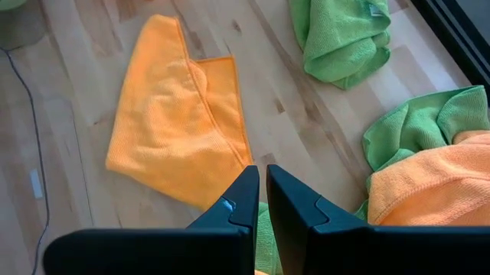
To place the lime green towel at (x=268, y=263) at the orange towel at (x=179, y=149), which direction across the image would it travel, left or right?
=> left
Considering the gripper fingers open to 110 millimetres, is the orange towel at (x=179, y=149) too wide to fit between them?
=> yes
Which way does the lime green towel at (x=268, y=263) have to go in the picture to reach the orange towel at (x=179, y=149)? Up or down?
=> up
